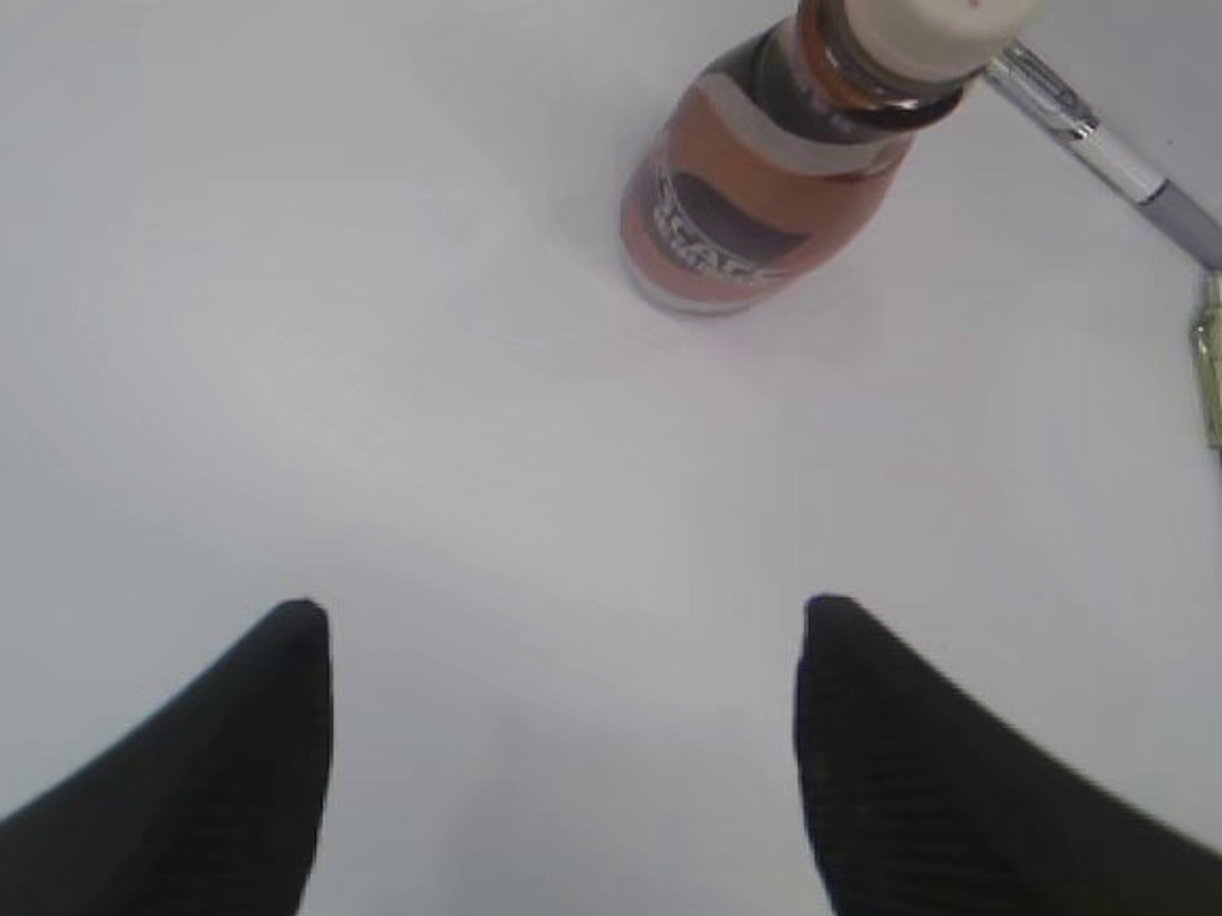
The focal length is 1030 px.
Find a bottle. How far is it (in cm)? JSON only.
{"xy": [773, 161], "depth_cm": 22.5}
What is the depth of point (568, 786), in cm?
30.0
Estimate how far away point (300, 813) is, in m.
0.106
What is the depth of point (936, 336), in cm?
33.6
